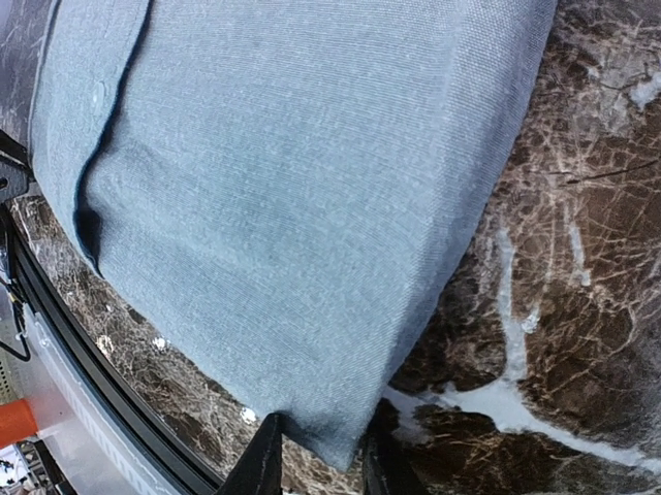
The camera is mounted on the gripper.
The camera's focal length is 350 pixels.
Operator: Which is the closer of the two, pixel 40,397 or pixel 238,467? Tell me briefly.
Robot: Pixel 238,467 is closest.
Operator: How much farther than pixel 33,281 is pixel 66,442 from the camera? Tell me briefly.
Robot: 2.5 inches behind.
Operator: Need depth of pixel 49,458 from the camera. Tell me briefly.
Robot: 18.1 inches from the camera.
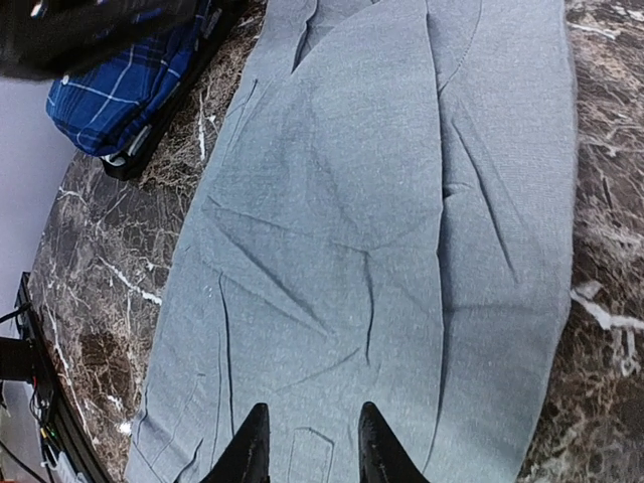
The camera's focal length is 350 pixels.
Operator: Which is the closer of the two, pixel 246,26 or pixel 313,425? Tell me briefly.
Robot: Pixel 313,425 is closest.
Operator: How much farther than pixel 417,220 is pixel 322,17 from the camera? Tell me briefly.
Robot: 3.2 inches behind.
Operator: Need depth of pixel 593,138 from the camera. Tell me briefly.
Robot: 5.2 inches from the camera.
